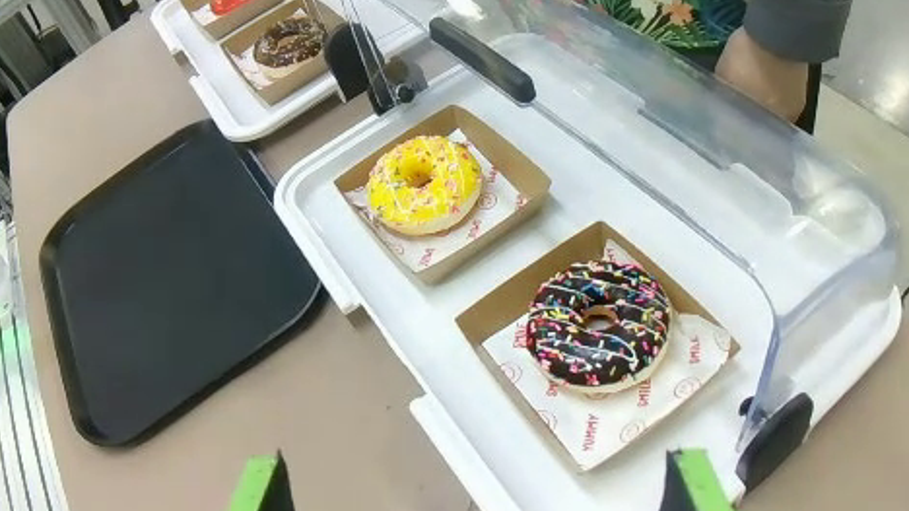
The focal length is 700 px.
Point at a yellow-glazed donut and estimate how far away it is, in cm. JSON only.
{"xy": [424, 183], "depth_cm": 57.4}
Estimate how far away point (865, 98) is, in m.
1.585
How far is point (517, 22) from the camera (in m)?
0.421
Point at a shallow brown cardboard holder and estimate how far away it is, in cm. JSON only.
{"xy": [533, 183], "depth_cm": 53.7}
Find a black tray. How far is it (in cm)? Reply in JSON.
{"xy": [179, 276], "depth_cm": 62.1}
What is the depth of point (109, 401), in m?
0.553
